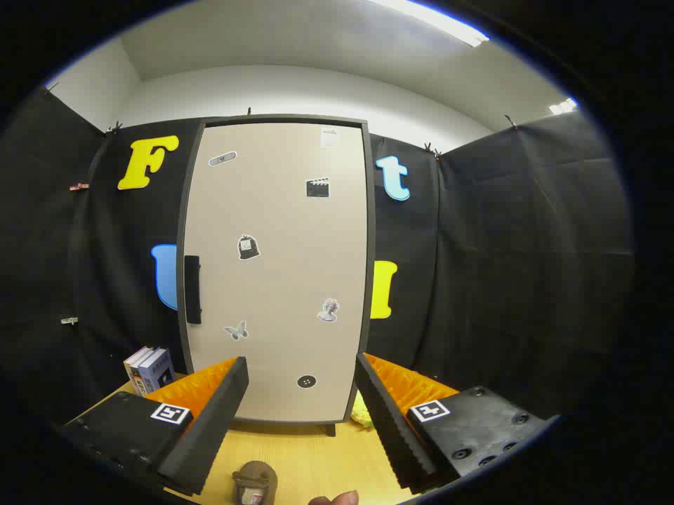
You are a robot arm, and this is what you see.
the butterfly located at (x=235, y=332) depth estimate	36 centimetres
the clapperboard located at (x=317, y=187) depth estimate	40 centimetres
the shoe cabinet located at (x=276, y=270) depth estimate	38 centimetres
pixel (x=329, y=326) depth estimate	39 centimetres
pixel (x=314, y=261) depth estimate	39 centimetres
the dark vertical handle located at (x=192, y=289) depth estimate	34 centimetres
